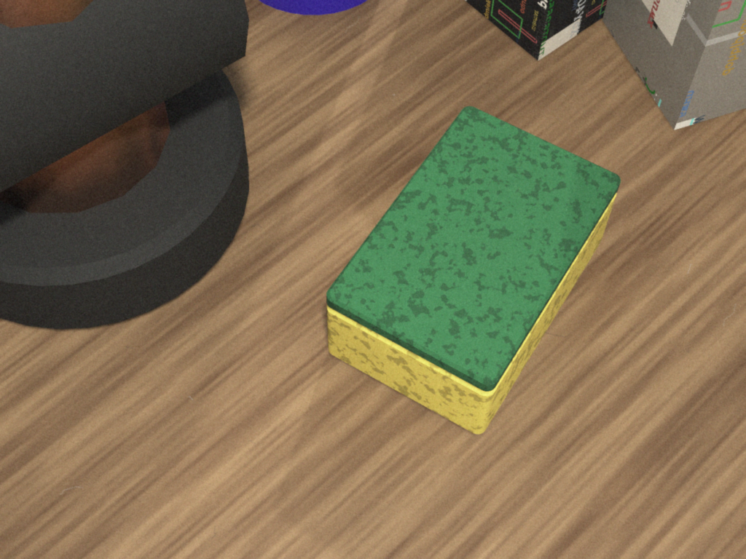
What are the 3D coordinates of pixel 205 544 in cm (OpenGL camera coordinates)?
(-5.0, -7.9, -34.5)

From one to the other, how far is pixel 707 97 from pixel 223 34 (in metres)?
0.186

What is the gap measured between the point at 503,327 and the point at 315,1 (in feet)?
0.574

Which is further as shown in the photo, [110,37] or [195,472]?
[195,472]

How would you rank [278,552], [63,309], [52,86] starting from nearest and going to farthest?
[52,86], [278,552], [63,309]

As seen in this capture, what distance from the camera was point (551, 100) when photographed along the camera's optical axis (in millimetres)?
437

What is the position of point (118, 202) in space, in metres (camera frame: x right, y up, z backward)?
(-0.080, 0.024, -0.367)

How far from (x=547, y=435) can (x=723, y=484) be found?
55mm

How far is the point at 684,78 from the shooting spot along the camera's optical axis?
411 millimetres

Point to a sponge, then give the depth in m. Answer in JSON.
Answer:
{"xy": [469, 267], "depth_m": 0.353}

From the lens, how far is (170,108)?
1.270 ft

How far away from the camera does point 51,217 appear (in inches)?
14.31

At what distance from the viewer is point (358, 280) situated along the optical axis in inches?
13.80

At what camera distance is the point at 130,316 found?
0.380 m

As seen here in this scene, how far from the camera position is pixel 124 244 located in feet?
1.176

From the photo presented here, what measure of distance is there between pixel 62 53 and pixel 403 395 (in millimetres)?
150

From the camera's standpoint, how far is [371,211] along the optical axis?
409 mm

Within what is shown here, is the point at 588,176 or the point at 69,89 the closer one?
the point at 69,89
